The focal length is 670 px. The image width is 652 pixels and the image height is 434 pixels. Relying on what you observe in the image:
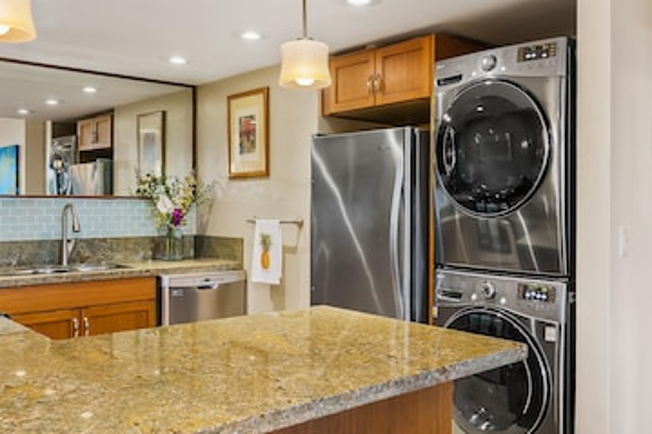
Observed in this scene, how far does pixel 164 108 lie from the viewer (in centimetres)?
472

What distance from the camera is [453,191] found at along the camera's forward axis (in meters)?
2.95

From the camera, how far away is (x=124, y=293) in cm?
393

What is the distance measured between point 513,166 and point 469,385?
0.97 m

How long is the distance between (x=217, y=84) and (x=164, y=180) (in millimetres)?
753

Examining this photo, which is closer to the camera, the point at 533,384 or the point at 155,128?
the point at 533,384

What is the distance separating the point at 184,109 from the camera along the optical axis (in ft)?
15.7

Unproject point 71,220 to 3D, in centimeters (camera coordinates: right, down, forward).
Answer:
(-162, 2, 437)

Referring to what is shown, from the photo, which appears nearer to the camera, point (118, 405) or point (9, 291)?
point (118, 405)

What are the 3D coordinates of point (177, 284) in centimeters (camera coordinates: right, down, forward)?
(-89, 40, 409)

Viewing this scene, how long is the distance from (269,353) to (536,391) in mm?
1532

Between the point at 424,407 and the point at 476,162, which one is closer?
the point at 424,407

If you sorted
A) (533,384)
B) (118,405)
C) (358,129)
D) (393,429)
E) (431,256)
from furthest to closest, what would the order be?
(358,129) → (431,256) → (533,384) → (393,429) → (118,405)

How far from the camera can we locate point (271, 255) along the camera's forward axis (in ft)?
13.7

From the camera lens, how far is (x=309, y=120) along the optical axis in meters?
3.89

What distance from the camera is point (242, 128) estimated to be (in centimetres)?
441

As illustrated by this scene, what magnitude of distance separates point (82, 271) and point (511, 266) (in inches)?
95.0

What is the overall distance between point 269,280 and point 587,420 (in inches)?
85.6

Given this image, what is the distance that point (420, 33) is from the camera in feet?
10.8

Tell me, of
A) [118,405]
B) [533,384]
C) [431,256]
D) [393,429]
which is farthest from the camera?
[431,256]

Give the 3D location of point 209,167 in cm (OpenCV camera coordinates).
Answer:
(-81, -34, 472)

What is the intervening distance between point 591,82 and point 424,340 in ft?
4.54

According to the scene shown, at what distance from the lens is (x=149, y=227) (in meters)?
4.71
